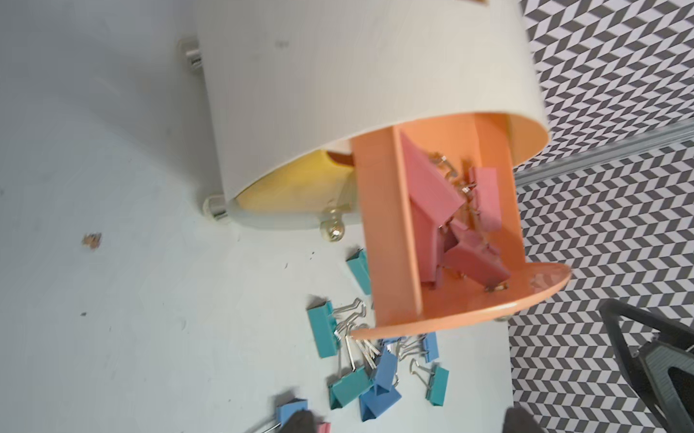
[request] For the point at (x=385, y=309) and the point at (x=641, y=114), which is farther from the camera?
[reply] point at (x=641, y=114)
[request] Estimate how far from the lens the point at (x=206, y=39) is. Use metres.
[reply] 0.221
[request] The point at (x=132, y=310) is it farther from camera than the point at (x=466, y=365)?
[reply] no
